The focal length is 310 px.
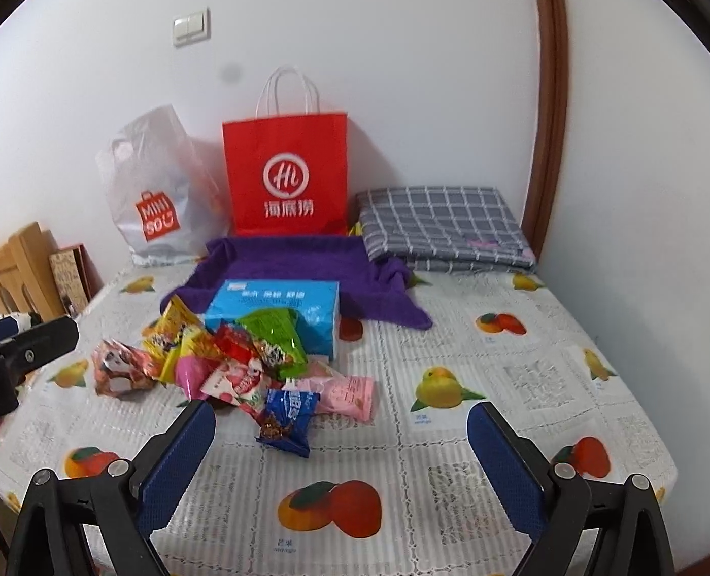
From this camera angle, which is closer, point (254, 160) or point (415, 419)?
point (415, 419)

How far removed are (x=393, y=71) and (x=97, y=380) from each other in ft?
2.346

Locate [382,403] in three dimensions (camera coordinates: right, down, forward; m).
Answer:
(0.028, 0.116, 0.299)

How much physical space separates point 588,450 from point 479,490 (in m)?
0.135

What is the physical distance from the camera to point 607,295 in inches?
18.70

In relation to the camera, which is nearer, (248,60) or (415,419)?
(415,419)

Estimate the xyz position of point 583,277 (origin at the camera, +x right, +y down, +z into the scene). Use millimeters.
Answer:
(500, -34, 550)

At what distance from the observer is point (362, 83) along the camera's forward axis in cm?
54.8

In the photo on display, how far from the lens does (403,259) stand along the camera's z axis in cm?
53.1

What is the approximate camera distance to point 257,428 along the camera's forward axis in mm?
264

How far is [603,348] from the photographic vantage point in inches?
18.87

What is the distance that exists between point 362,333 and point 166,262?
1.508 feet

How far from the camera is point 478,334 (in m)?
0.398

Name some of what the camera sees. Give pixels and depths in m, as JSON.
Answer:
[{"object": "blue packet", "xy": [287, 418], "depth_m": 0.255}, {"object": "purple cloth tray", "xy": [284, 263], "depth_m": 0.557}, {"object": "white plastic bag", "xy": [152, 187], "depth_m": 0.478}, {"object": "tabletop", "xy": [512, 385], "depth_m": 0.317}, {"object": "red paper bag", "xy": [284, 172], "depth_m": 0.535}, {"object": "pink packet", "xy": [346, 393], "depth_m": 0.286}]

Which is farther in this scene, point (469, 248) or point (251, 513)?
point (469, 248)

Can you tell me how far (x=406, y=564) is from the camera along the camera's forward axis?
0.160 meters

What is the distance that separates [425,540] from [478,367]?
0.216 meters

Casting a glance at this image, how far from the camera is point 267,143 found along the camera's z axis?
0.506 metres
